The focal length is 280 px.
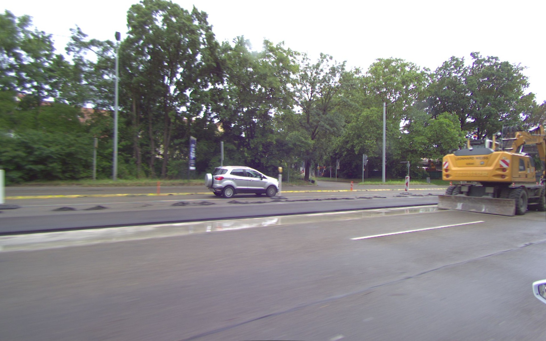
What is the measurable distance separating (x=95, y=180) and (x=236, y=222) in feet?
37.3

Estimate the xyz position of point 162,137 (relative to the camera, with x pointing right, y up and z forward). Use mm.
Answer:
(-11915, 3553, 29608)

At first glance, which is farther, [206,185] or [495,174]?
[206,185]

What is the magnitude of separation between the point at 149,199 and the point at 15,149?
41.2ft

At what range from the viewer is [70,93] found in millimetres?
20762

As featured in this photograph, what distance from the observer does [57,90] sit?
25256 mm

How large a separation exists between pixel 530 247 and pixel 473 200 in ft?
21.6

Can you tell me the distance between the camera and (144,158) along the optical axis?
25.6 m

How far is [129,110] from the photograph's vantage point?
2710 cm

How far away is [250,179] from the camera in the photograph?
14929mm

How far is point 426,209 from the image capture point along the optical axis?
11.2 m

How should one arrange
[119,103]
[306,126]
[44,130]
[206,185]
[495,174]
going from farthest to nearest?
1. [306,126]
2. [119,103]
3. [44,130]
4. [206,185]
5. [495,174]

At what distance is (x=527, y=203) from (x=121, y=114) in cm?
2766

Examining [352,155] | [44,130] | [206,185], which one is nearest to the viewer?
[206,185]

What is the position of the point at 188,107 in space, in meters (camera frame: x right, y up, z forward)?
(-8.88, 6.42, 28.68)

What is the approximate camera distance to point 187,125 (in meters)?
25.3

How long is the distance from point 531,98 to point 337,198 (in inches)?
2534

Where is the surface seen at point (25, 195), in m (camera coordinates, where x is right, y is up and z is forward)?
(-10.90, -0.96, 12.23)

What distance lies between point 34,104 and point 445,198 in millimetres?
33500

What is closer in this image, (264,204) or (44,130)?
(264,204)

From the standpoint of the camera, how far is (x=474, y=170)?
11.4 meters

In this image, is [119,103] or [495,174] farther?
[119,103]

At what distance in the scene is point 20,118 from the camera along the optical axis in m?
21.1
